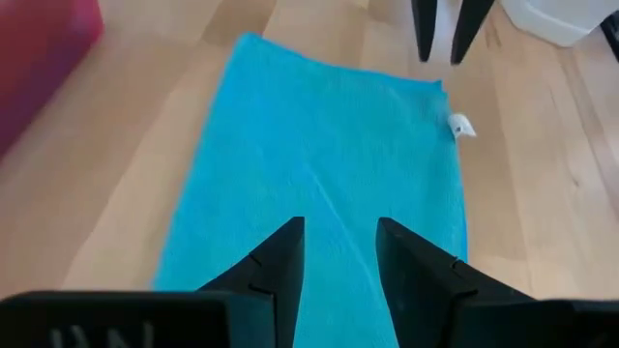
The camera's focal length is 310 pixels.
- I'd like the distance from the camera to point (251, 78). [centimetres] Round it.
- About 25 centimetres
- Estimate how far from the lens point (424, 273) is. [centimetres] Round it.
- About 7 centimetres
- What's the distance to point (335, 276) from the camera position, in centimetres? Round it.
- About 19 centimetres
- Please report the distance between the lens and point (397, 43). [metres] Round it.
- About 0.32 metres
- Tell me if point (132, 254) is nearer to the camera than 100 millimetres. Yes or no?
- No
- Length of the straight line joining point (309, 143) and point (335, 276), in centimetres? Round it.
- About 10 centimetres
